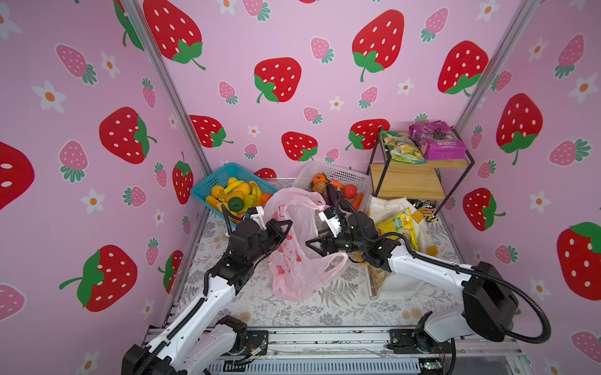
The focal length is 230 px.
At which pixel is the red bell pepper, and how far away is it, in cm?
(350, 191), 110.9 cm
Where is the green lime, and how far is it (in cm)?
(236, 204), 101.1 cm
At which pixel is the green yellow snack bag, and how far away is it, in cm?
(402, 149), 79.9 cm
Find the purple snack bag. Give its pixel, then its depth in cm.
(437, 140), 80.2 cm
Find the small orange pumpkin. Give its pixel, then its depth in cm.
(318, 177), 118.6 cm
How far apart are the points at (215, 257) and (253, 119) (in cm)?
62.3
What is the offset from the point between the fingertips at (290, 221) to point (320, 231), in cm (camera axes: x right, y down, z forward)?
9.9, 3.3, 0.8
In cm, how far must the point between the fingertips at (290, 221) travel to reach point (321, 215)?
11.4
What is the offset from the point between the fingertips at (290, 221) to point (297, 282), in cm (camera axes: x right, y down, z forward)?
2.0, 20.9, 1.7
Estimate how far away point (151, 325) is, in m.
0.80
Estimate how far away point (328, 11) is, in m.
0.73
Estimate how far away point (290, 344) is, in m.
0.77
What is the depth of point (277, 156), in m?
1.17
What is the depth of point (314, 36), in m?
0.79
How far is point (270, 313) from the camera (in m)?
0.82
